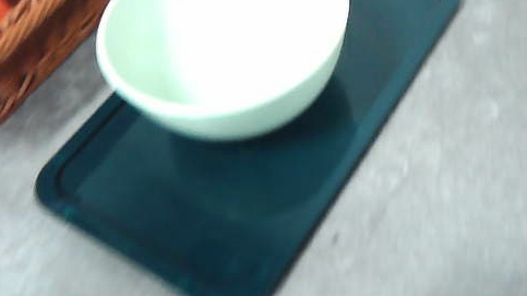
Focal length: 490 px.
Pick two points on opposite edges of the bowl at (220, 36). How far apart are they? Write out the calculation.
Actual size ≈ 12.8 cm
Opposite edges: (96, 40), (342, 40)
Apparent size = 342 − 96 = 246 px
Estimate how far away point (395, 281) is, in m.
0.246
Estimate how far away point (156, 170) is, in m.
0.290
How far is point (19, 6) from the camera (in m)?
0.278
